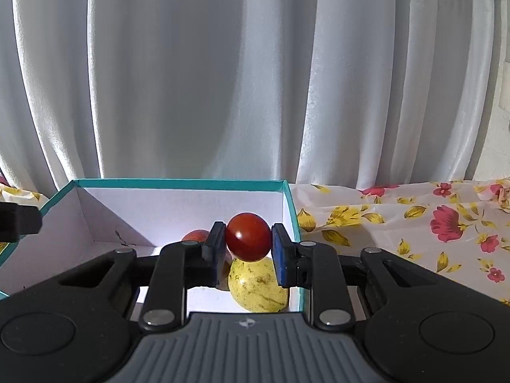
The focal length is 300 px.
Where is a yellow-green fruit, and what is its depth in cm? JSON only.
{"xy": [255, 289], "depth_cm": 27.2}
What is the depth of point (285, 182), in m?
0.34
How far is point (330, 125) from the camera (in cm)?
47.5
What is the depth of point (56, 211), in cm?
32.0
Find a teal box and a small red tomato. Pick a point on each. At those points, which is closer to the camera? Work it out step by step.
Teal box: pixel (93, 217), depth ≈ 38.3 cm
Small red tomato: pixel (248, 235), depth ≈ 12.8 cm
Compare the depths: 12.8 < 38.3
Closer to the camera: small red tomato
